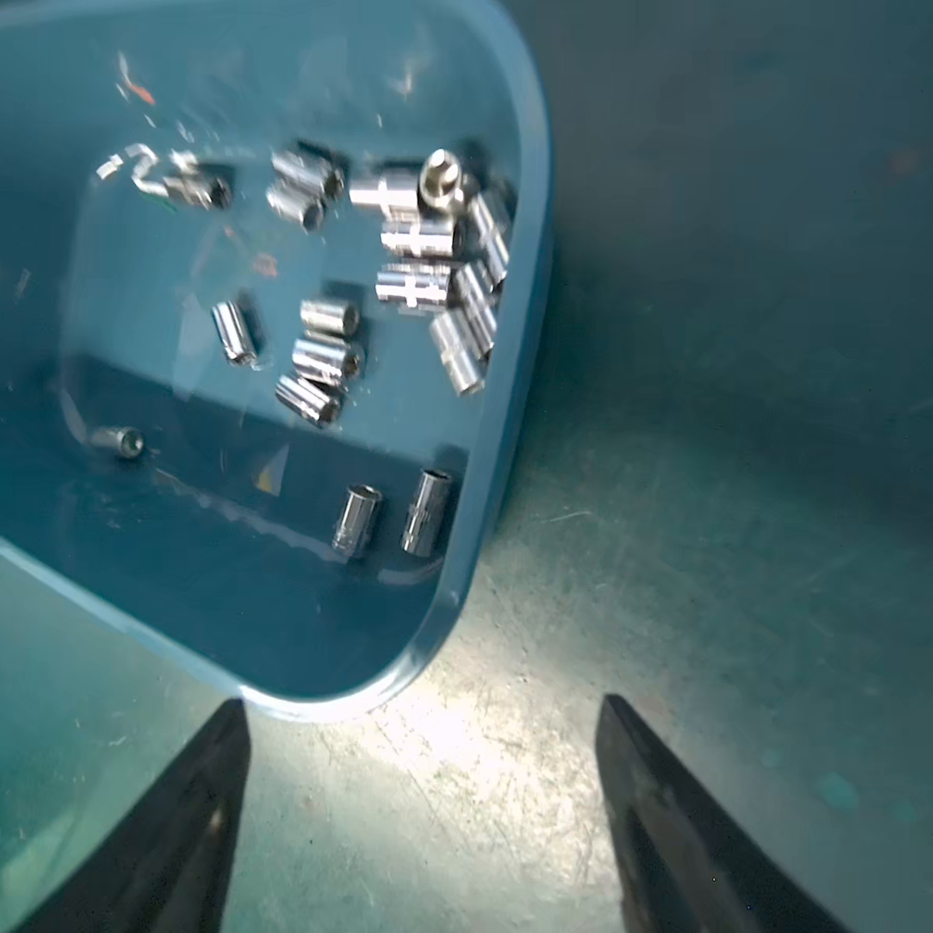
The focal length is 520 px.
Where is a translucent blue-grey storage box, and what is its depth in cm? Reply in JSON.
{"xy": [61, 280], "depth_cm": 25.2}
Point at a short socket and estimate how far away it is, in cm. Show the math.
Location: (357, 519)
Endpoints: (344, 555), (369, 486)
Span in the image = √((369 − 344)² + (555 − 486)²) = 73 px
Actual span ≈ 2.6 cm
Distance = focal length × actual span ÷ span in the image = 520 × 2.6 ÷ 73 = 18.5 cm
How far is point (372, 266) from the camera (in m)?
0.191
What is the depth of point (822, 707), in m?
0.135
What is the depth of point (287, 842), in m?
0.205
